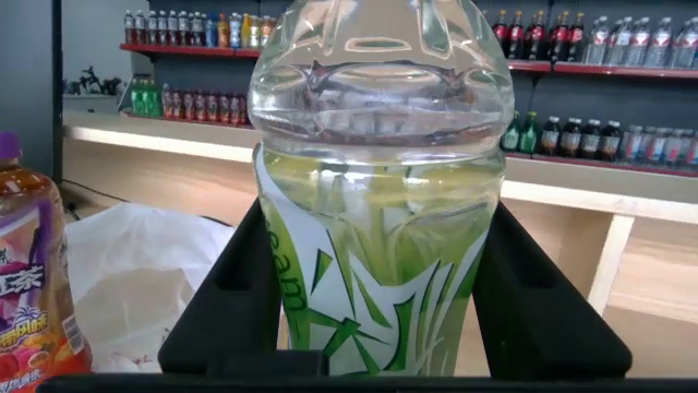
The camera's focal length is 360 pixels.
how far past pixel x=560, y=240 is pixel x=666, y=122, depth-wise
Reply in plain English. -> It's 1.25 metres deeper.
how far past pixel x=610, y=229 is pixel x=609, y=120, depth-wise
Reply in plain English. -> It's 1.42 metres deeper.
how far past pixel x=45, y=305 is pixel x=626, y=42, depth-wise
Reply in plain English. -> It's 1.34 metres deeper.
